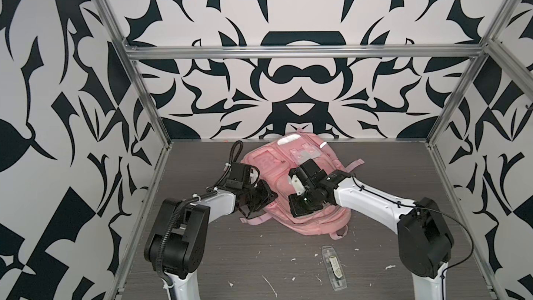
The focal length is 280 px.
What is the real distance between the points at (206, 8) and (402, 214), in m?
0.81
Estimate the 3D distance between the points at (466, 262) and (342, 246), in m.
0.44
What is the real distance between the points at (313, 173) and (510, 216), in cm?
62.8
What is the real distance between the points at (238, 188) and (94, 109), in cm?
48.5
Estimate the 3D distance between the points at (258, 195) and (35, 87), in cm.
59.6
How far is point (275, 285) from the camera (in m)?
0.86
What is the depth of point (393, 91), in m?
1.11
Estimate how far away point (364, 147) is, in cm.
125.4
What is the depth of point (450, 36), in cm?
94.3
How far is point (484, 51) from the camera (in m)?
0.93
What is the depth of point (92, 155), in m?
0.82
